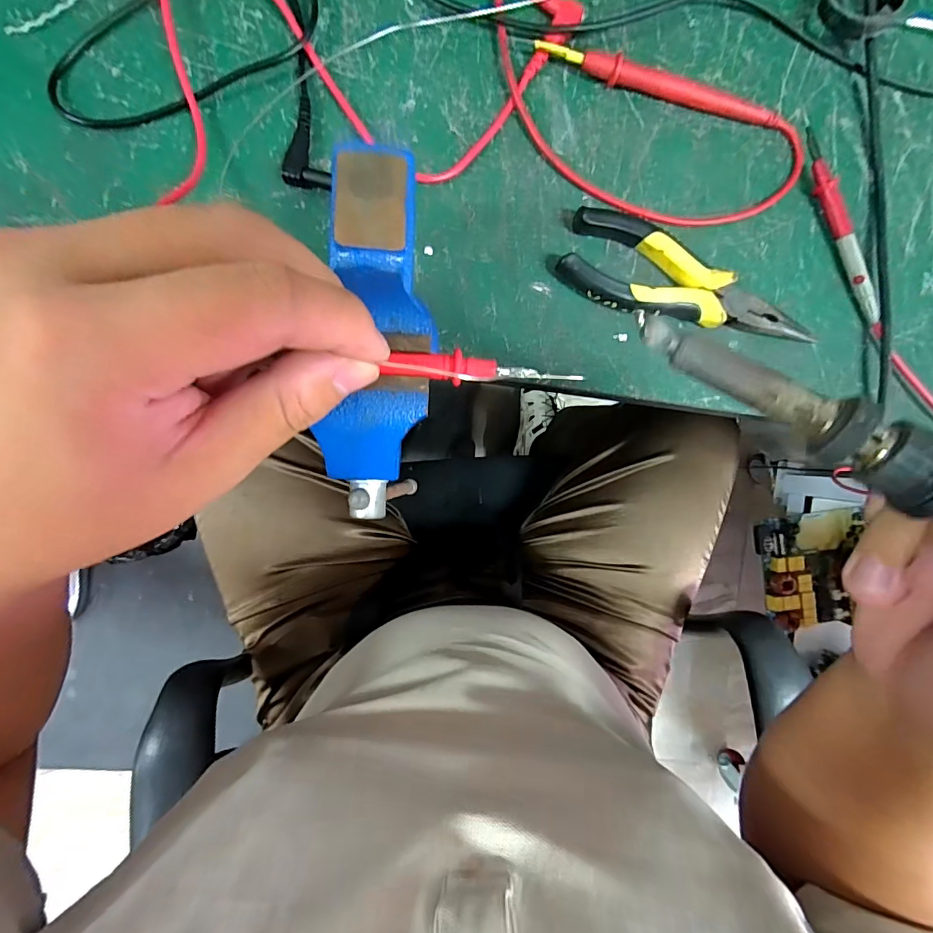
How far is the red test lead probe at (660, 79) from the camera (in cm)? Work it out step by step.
Edge pixels: (534, 48), (782, 118)
Physical size across the view ~ 14.7 cm
Size in pixels = sqrt((782 - 534)**2 + (118 - 48)**2) = 258 px
Focal length ~ 460 px
Depth = focal length * physical size / size in pixels = 460 * 14.7 / 258 = 26.2 cm
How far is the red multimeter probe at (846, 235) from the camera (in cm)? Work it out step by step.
Edge pixels: (806, 133), (880, 337)
Physical size across the view ~ 13.0 cm
Size in pixels = sqrt((880 - 806)**2 + (337 - 133)**2) = 217 px
Depth = focal length * physical size / size in pixels = 460 * 13.0 / 217 = 27.6 cm
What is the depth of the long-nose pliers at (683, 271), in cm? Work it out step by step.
Edge pixels: (560, 258), (813, 342)
Physical size across the view ~ 15.4 cm
Size in pixels = sqrt((813 - 560)**2 + (342 - 258)**2) = 267 px
Depth = focal length * physical size / size in pixels = 460 * 15.4 / 267 = 26.5 cm
